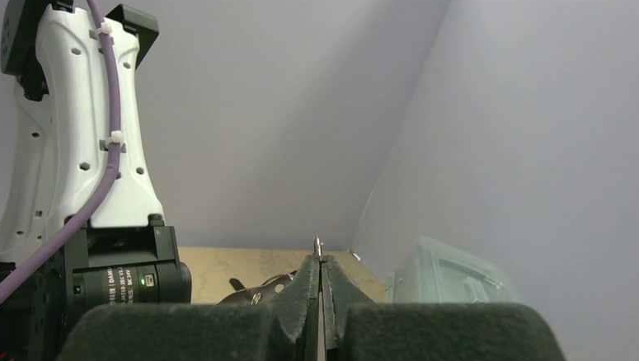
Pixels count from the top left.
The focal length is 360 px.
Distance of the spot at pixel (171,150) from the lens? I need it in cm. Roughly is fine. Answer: 75 cm
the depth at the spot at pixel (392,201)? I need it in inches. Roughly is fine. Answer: 41 in
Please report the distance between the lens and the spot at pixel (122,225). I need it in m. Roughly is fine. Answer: 0.23 m
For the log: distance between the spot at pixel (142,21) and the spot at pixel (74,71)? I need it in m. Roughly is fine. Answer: 0.09 m
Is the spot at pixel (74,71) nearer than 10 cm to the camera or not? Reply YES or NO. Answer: NO
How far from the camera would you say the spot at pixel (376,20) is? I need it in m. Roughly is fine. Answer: 0.88 m
